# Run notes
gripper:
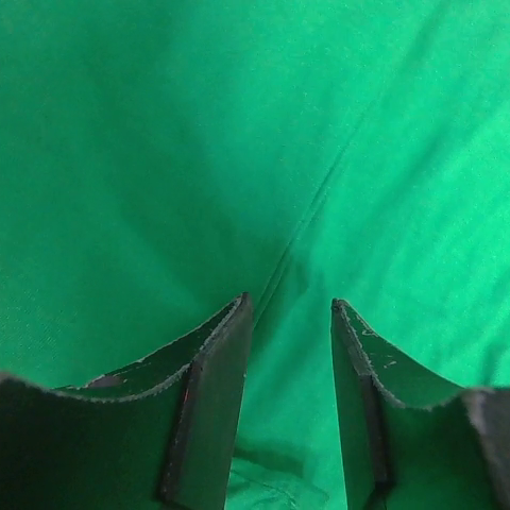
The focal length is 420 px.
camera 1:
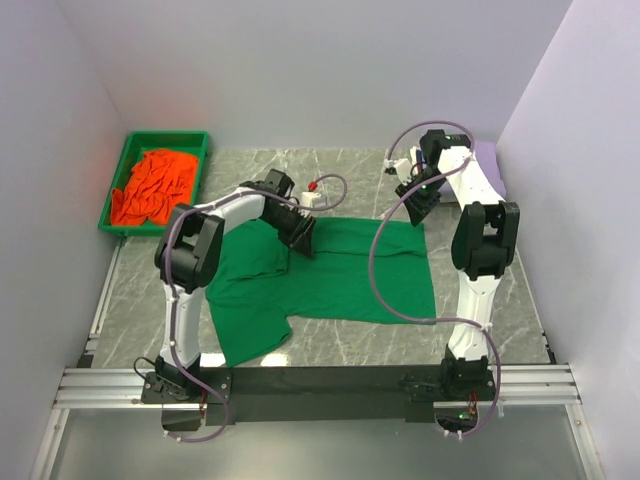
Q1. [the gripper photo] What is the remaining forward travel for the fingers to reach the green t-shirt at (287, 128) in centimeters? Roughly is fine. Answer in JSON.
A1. {"answer_cm": 5}

